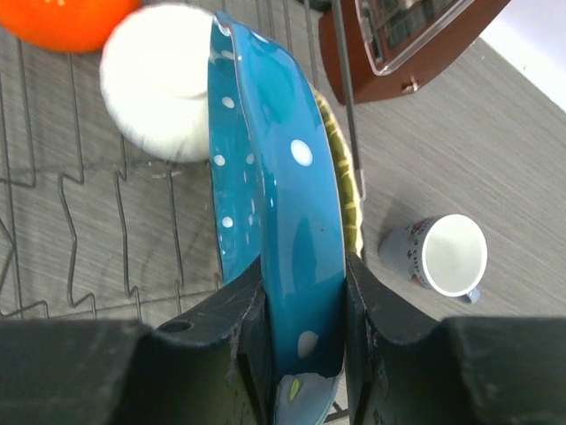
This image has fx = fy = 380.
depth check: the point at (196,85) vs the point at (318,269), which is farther the point at (196,85)
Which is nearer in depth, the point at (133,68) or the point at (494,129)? the point at (133,68)
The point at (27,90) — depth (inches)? 12.3 in
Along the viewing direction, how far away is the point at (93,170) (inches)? 12.7 in
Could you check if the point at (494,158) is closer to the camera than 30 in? yes
